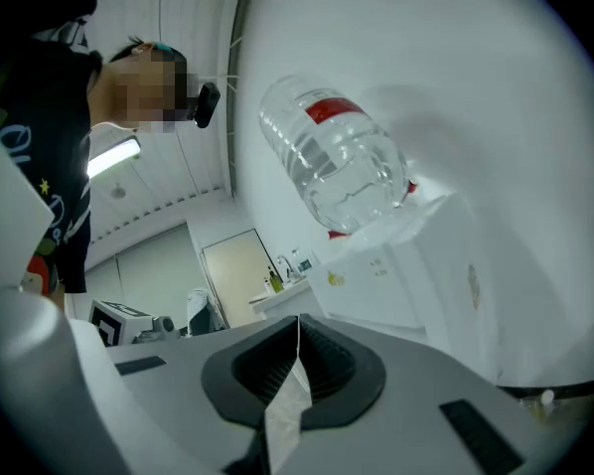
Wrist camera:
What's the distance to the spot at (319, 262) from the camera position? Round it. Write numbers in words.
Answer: three feet
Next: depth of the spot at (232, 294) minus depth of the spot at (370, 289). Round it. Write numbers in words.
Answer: five feet
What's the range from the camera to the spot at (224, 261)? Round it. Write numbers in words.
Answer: six feet
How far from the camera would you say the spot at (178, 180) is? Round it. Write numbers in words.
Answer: six feet
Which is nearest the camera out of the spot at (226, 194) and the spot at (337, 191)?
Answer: the spot at (337, 191)
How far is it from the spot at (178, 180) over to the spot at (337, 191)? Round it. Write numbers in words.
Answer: nine feet
